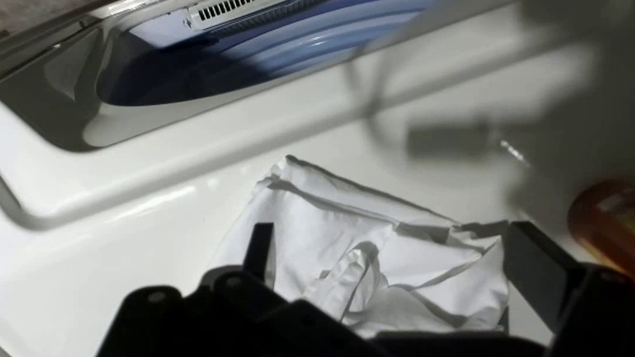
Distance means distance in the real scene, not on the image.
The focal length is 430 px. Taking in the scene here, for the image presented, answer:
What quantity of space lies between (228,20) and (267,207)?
507mm

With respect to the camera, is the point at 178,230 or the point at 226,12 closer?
the point at 178,230

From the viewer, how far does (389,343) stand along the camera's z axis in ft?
0.300

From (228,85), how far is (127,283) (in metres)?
0.620

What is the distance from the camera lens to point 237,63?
90.8 centimetres

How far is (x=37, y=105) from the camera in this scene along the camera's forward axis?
404 millimetres

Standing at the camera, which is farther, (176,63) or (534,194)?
(176,63)

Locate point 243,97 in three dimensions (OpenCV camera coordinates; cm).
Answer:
(-6.3, -6.9, 36.8)

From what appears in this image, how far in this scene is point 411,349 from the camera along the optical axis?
0.293ft

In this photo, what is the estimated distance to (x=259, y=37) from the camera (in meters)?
0.883

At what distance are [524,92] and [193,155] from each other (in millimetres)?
284

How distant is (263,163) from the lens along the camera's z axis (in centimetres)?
35.2

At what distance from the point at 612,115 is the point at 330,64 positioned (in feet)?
0.838

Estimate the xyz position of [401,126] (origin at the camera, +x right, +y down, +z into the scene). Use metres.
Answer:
(0.070, -0.044, 0.366)

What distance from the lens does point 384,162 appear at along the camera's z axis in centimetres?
37.4

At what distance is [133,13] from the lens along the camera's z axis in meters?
0.706

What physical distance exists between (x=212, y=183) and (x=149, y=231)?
6.8cm

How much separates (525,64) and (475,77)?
0.043 meters

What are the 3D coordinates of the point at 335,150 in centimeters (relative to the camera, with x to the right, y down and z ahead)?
(1.5, -2.3, 36.4)

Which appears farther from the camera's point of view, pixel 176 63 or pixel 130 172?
pixel 176 63

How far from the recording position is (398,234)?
37.5cm
